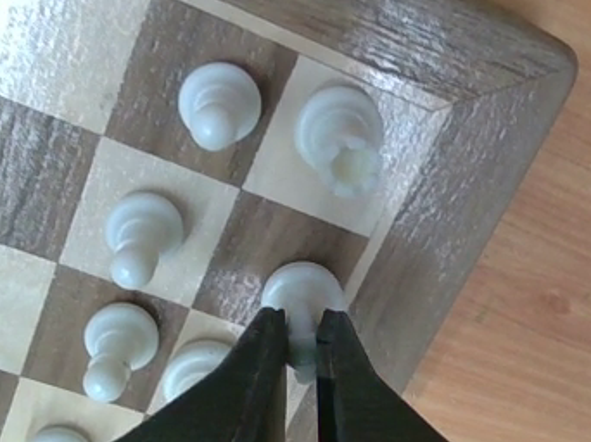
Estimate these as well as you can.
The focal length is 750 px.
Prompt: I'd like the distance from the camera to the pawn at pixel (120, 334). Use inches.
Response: 6.3

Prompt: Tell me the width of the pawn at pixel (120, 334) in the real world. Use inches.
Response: 0.6

